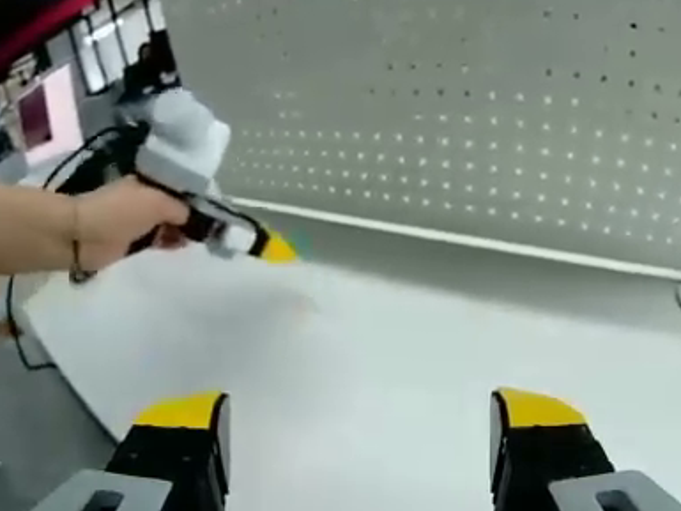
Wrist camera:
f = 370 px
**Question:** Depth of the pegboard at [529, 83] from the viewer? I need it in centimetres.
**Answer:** 27.4 cm

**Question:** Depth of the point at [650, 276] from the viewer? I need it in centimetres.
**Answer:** 30.9 cm

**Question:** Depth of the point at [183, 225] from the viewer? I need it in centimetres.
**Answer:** 29.6 cm

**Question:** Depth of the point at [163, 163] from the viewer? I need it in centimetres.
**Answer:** 26.2 cm

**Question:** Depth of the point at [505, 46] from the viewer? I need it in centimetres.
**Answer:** 26.4 cm

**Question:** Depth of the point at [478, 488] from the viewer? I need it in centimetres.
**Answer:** 21.6 cm

